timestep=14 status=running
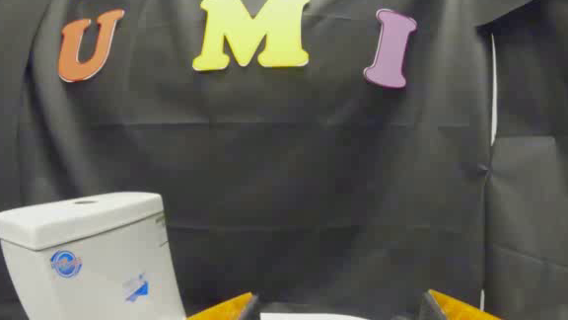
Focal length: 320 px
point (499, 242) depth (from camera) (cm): 81.5
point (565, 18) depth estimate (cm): 49.1
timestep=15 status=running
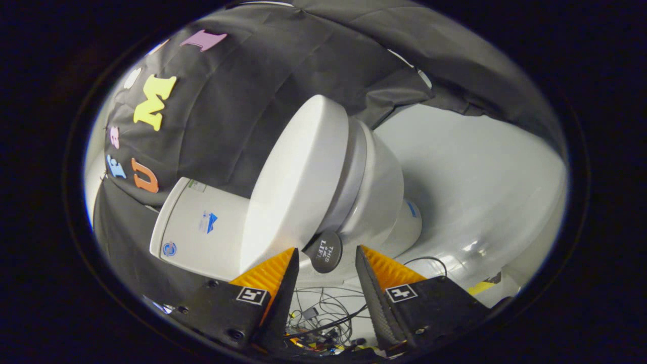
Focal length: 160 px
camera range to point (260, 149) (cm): 92.0
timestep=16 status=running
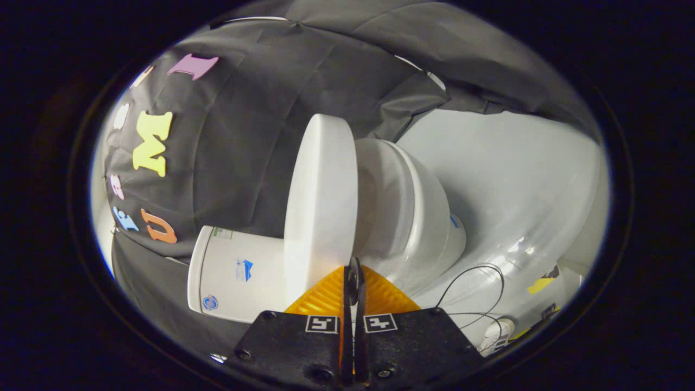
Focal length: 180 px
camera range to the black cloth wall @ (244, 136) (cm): 70.0
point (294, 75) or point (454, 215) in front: point (454, 215)
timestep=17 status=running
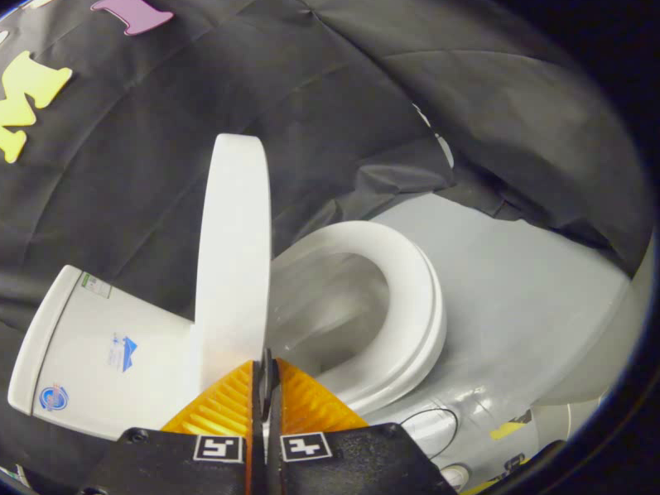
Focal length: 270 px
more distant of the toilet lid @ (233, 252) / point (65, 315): point (65, 315)
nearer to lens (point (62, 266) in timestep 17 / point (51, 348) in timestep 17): point (51, 348) in timestep 17
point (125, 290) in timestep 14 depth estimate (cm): 47.3
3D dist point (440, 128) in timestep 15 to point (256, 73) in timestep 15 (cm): 94.5
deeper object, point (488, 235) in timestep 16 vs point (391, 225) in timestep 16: point (488, 235) in timestep 16
